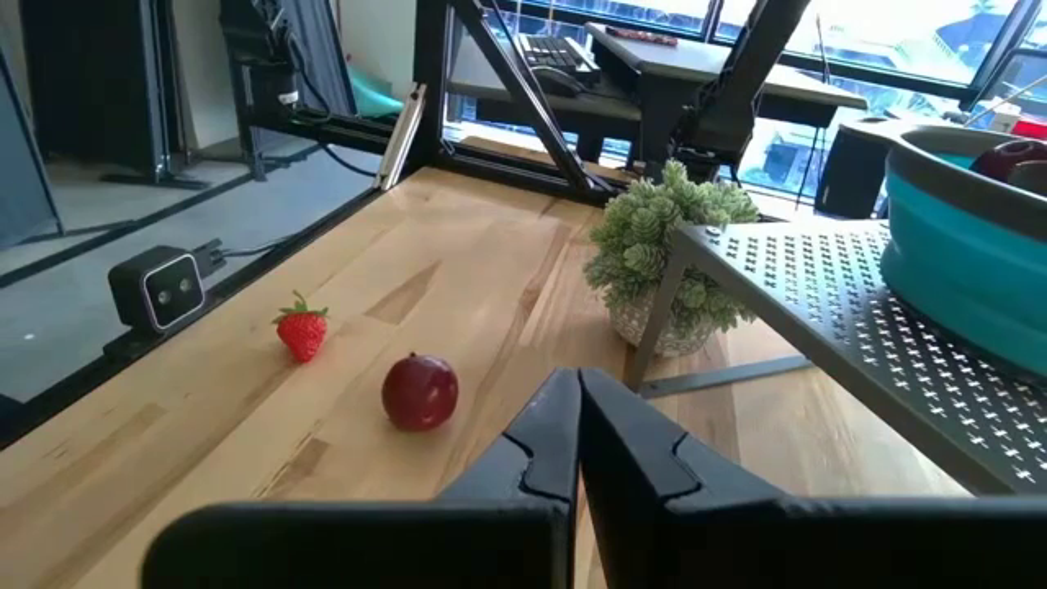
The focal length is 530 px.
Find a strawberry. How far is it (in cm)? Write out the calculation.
Pixel: (300, 324)
Endpoints: (280, 316), (323, 340)
Apparent size = √((323 - 280)² + (340 - 316)²) = 49 px
Real size ≈ 3.3 cm
Distance from the camera = focal length · real size / apparent size = 530 · 3.3 / 49 = 35.7 cm
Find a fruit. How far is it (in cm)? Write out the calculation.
Pixel: (419, 390)
Endpoints: (420, 355), (420, 431)
Apparent size = 431 - 355 = 76 px
Real size ≈ 4.5 cm
Distance from the camera = focal length · real size / apparent size = 530 · 4.5 / 76 = 31.4 cm
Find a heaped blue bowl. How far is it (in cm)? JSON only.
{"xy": [966, 254], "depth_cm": 22.4}
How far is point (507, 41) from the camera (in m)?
0.656
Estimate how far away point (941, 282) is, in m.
0.242
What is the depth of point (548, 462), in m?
0.066
